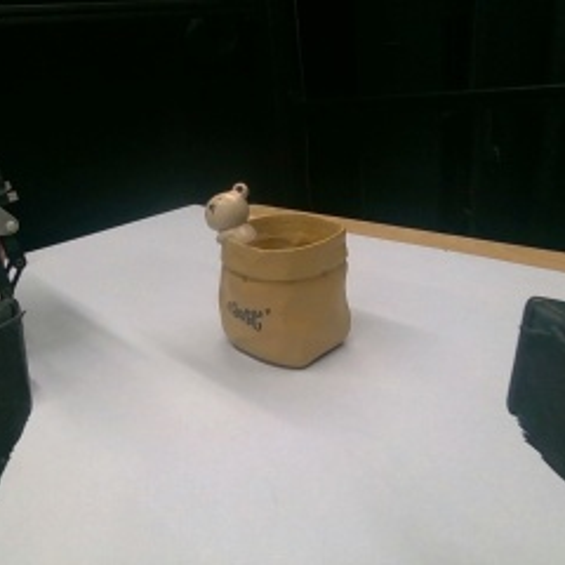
1. Does the width of the small tan bag-shaped holder at (281, 293) exceed 13 cm? Yes or no?
No.
